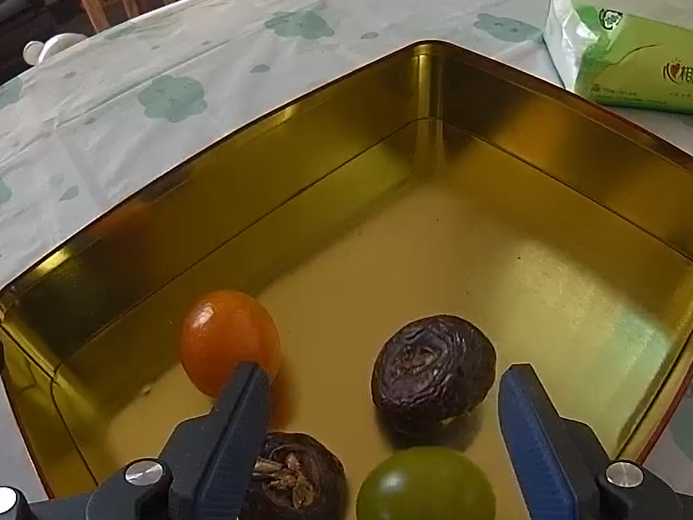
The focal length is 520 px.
Please identify which of the dark fruit @ x=432, y=373 and the tray @ x=437, y=180 is nearest the camera. Format: JSON
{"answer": "dark fruit"}
Is the width of the dark fruit @ x=432, y=373 above 0.6 inches? Format: JSON
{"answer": true}
What's the distance to the orange @ x=228, y=327 from the camera position (inches)? No need to be exact. Format: JSON
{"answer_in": 6}
Find the distance between the green tomato @ x=423, y=505 and the camera. Use inches. No need to be exact. Format: JSON
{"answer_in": 5}
